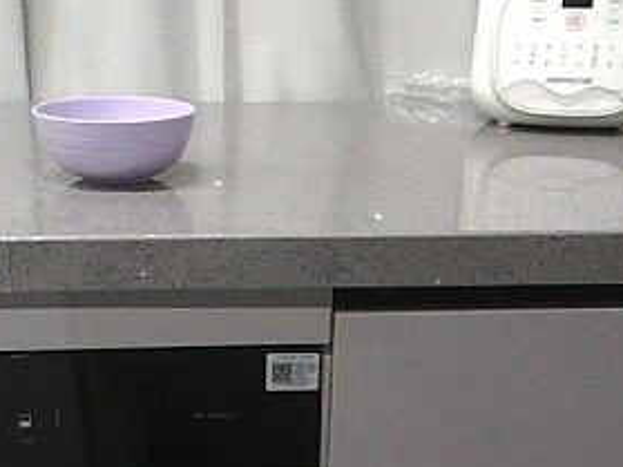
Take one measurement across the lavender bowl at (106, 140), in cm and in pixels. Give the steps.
Physical size ≈ 11.3 cm
Opposite edges: (43, 140), (186, 140)
Size in pixels = 186 - 43 = 143 px
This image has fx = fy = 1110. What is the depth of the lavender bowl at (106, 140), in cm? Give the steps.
Depth = focal length * physical size / size in pixels = 1110 * 11.3 / 143 = 87.7 cm
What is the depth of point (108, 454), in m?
0.842
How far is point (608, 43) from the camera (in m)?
1.098
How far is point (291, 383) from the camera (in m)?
0.833
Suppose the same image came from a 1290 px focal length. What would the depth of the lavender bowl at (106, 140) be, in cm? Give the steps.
Depth = focal length * physical size / size in pixels = 1290 * 11.3 / 143 = 101.9 cm
